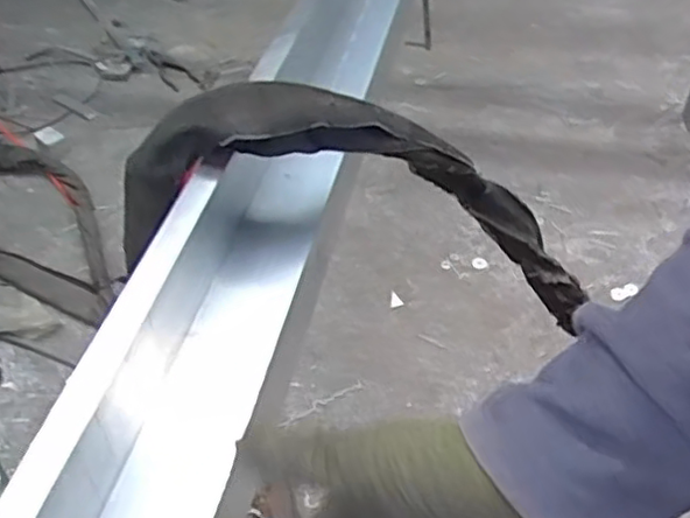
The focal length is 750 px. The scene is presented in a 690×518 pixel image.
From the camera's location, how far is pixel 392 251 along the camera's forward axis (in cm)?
133.0

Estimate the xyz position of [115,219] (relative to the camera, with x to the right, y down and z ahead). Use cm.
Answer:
(-41.4, -7.1, 136.2)

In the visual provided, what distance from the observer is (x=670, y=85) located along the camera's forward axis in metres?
1.678

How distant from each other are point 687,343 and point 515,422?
72 mm

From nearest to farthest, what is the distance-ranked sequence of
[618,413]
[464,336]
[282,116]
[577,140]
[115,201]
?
[618,413] → [282,116] → [464,336] → [115,201] → [577,140]

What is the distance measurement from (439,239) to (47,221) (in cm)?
71.4

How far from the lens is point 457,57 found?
1.756 meters

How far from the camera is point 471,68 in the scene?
1.742 m

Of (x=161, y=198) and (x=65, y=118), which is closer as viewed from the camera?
(x=161, y=198)

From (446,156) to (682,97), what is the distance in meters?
1.294

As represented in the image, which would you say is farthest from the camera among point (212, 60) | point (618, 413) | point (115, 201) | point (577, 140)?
point (212, 60)

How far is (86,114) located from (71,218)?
0.333 meters

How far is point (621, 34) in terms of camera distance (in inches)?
73.58

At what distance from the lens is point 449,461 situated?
311 mm

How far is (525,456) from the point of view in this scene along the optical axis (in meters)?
0.297

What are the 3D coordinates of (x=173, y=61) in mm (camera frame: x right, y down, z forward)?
(-401, -461, 1758)

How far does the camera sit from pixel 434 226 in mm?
1369

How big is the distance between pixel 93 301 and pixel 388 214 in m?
0.536

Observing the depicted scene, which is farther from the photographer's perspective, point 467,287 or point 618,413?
point 467,287

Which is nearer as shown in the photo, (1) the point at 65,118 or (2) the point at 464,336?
(2) the point at 464,336

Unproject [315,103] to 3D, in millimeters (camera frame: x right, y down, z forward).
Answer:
(-20, -107, 516)

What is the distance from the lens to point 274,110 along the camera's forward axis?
0.506 meters

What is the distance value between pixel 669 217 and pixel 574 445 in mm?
1188
